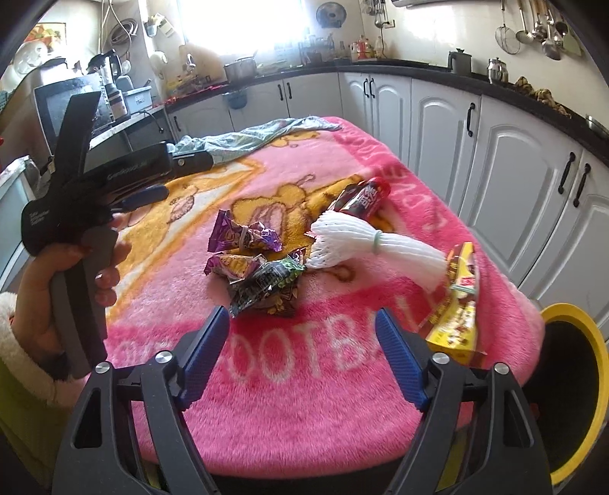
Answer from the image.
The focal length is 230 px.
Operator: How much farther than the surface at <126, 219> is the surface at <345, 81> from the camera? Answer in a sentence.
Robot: Taking the surface at <126, 219> as the reference, the surface at <345, 81> is farther away by 91.1 centimeters.
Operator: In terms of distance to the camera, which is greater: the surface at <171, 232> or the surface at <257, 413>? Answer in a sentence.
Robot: As for the surface at <171, 232> and the surface at <257, 413>, the farther away is the surface at <171, 232>.
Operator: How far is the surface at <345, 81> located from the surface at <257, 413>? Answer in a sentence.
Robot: The actual distance between the surface at <345, 81> and the surface at <257, 413> is close to 178.8 centimeters.
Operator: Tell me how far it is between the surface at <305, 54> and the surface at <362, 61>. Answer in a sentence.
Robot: The straight-line distance between the surface at <305, 54> and the surface at <362, 61> is 76.4 centimeters.
